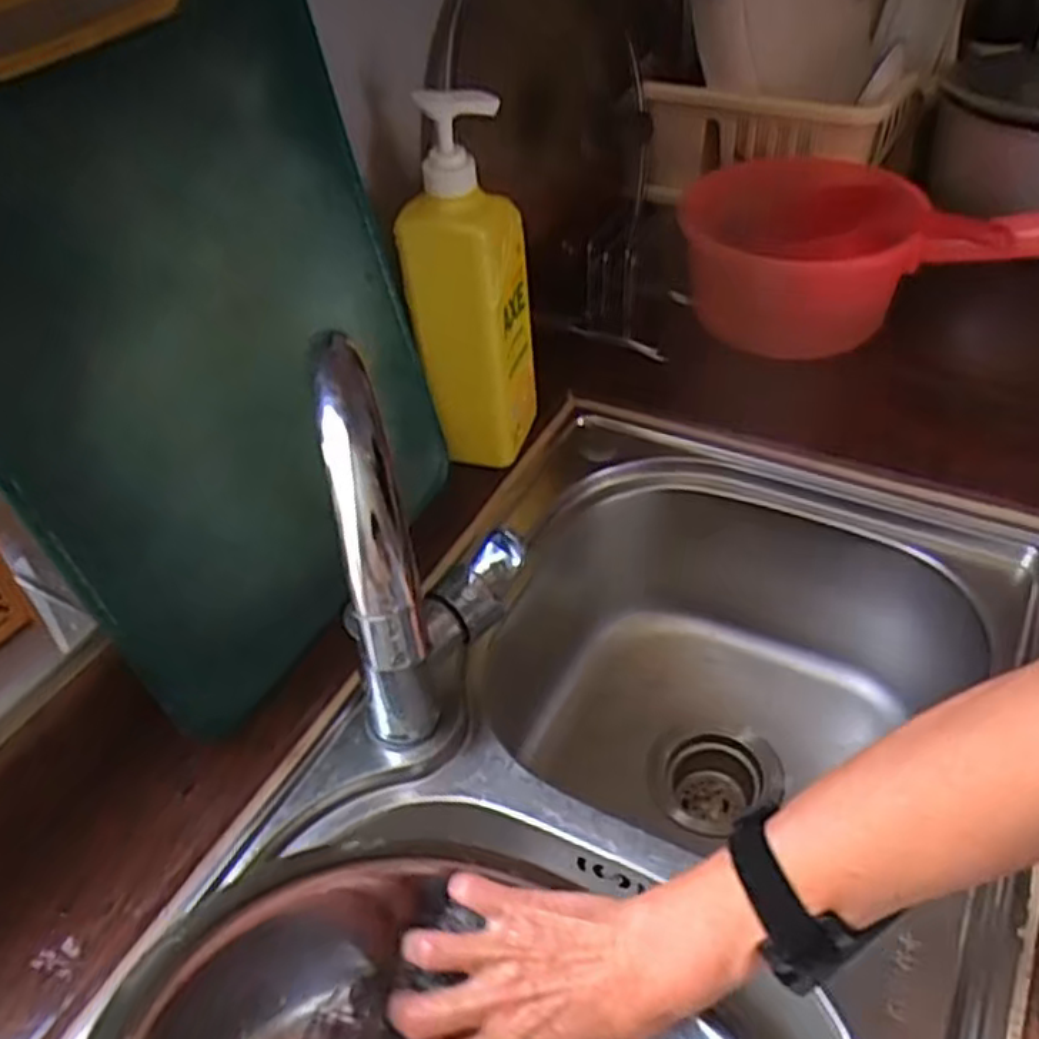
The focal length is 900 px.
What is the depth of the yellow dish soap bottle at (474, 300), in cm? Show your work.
Edge pixels: (430, 88), (503, 468)
Actual size ≈ 28.9 cm
Size in pixels = √((503 - 430)² + (468 - 88)²) = 387 px
Distance = focal length · actual size / size in pixels = 900 · 28.9 / 387 = 67.2 cm
